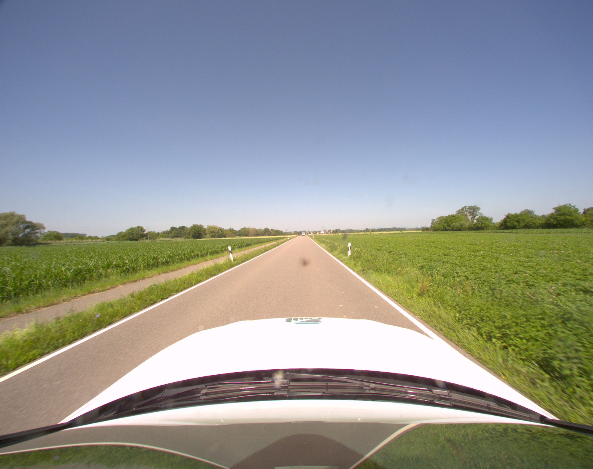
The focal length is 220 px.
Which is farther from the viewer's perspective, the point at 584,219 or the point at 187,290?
the point at 584,219

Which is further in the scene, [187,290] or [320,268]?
[320,268]

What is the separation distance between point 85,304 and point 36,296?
1.93 m

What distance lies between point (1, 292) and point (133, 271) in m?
5.22

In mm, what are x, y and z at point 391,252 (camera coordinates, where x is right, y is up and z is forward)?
(5840, -1245, 14214)

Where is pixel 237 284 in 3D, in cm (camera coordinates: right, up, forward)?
(-202, -163, 711)

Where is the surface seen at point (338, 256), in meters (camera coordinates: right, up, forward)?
(2.45, -1.45, 14.28)

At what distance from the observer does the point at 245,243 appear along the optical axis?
1328 inches

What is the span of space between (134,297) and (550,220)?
11839 cm

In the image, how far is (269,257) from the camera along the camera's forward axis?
16.1m

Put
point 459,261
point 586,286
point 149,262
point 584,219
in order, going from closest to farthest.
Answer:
point 586,286
point 459,261
point 149,262
point 584,219

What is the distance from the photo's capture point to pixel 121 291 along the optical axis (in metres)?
8.34

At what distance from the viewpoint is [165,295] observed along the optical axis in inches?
240

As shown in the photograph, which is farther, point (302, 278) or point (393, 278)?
point (302, 278)

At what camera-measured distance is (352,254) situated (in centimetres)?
1247

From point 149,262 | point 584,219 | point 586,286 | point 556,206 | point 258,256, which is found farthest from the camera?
point 556,206

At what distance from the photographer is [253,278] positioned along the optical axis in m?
7.89

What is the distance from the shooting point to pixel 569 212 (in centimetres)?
7516

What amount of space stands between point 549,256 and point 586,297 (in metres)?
9.53

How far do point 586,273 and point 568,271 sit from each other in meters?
0.59

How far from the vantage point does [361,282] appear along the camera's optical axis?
7.01 metres

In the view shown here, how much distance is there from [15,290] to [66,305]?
1.91 meters

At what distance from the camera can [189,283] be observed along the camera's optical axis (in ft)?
24.5
